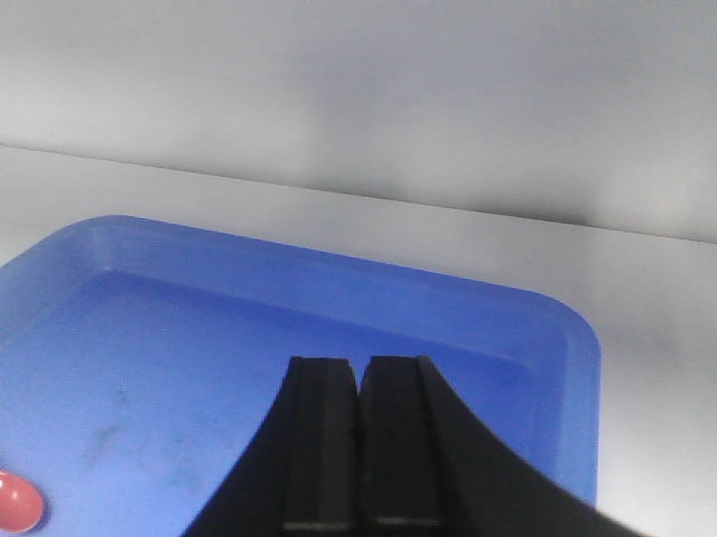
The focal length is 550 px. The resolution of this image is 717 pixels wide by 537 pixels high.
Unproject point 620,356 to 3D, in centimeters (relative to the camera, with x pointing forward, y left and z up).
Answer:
(29.7, -14.0, -5.7)

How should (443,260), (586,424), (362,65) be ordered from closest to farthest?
(586,424) → (443,260) → (362,65)

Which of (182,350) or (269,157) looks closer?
(182,350)

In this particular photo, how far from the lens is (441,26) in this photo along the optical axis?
0.373m

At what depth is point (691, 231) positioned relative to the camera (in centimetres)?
39.0

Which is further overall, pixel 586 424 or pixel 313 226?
pixel 313 226

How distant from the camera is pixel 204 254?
35.0 centimetres

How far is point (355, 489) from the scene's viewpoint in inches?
3.13

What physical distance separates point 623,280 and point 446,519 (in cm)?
32.2

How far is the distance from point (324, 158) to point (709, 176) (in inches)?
10.89

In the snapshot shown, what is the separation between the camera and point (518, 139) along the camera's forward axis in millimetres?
396

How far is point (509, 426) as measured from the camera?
0.257 m

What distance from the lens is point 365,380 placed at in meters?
0.111

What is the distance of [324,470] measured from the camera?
82 mm

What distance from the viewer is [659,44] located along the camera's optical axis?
335 millimetres

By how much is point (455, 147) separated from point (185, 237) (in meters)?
0.205

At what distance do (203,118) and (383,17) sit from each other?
0.187 metres

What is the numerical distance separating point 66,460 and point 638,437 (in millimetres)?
259

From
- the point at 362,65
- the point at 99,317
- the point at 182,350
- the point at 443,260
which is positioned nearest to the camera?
the point at 182,350

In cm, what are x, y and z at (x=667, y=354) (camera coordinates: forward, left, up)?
(29.7, -16.5, -5.6)

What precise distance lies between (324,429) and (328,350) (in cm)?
21.0

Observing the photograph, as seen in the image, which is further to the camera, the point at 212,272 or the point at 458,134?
the point at 458,134

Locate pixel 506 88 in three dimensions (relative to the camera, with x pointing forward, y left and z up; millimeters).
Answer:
(380, -102, 110)
